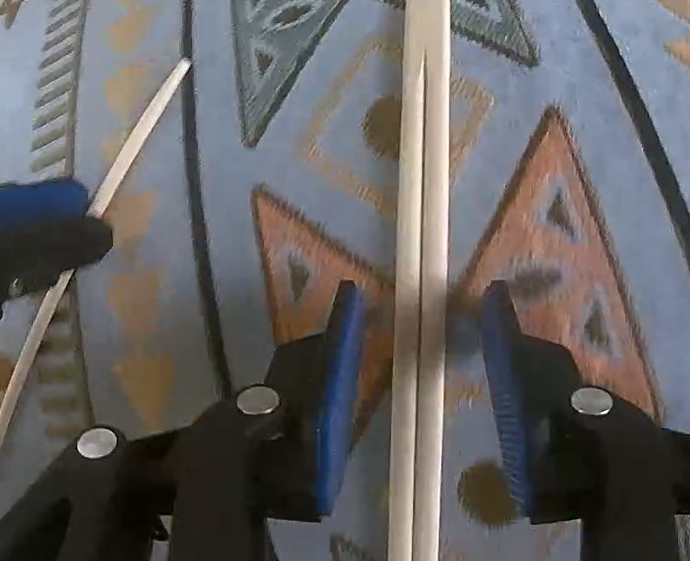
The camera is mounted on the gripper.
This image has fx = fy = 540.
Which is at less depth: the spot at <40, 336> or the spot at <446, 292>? The spot at <446, 292>.
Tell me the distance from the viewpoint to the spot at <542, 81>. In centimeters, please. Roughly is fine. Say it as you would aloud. Twelve centimetres.
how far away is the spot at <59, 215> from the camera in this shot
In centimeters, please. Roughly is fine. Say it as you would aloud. Sixteen centimetres.
